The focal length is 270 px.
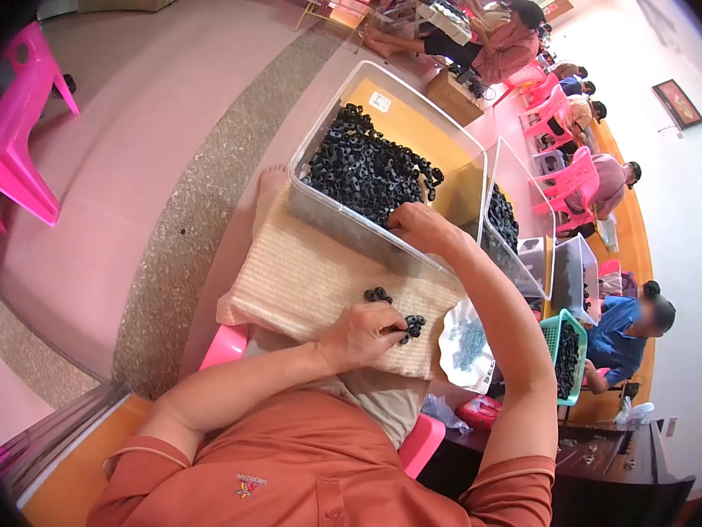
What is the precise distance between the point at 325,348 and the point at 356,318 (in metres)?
0.06

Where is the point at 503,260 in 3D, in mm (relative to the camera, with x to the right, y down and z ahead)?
(315, -7, 494)

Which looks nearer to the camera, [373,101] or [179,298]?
[373,101]

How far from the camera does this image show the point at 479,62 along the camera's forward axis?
129.5cm

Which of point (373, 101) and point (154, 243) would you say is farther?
point (154, 243)

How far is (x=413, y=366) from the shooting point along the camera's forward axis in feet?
1.53

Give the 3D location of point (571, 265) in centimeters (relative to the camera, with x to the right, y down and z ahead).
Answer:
(80.5, 0.4, 74.2)

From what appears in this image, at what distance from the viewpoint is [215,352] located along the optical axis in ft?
1.11

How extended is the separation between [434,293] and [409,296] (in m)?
0.06

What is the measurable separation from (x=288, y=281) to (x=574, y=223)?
8.537 ft

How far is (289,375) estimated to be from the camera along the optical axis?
0.29m

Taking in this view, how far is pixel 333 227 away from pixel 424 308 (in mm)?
234

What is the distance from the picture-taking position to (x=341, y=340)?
33.0 centimetres

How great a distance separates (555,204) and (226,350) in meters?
2.46

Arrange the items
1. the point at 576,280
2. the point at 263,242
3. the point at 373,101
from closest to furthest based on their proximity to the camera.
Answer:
1. the point at 263,242
2. the point at 373,101
3. the point at 576,280

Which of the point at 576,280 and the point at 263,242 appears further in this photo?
the point at 576,280

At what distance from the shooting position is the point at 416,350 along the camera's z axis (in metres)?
0.47

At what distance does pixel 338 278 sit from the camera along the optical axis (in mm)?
431

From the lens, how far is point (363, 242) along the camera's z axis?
44.1cm

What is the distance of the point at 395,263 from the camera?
478 millimetres

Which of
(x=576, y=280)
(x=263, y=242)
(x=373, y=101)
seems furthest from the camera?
(x=576, y=280)

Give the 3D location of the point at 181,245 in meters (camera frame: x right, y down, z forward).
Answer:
(-0.555, -0.060, 0.758)

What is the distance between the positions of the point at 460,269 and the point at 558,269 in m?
0.81
